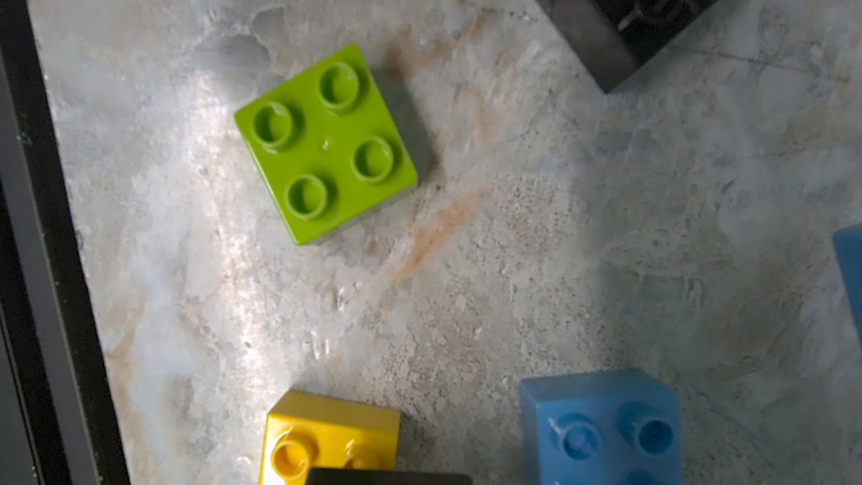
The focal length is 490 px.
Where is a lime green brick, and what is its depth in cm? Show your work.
Position in the image: (331, 155)
Opposite edges: (263, 176), (390, 114)
Apparent size = √((390 − 263)² + (176 − 114)²) = 141 px
Real size ≈ 3.0 cm
Depth = focal length × real size / apparent size = 490 × 3.0 / 141 = 10.4 cm
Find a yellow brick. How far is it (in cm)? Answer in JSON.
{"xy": [321, 432], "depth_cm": 11.6}
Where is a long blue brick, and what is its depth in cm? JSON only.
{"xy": [600, 422], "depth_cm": 10.9}
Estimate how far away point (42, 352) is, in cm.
13.5
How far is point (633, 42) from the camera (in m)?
0.100
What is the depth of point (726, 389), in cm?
12.4
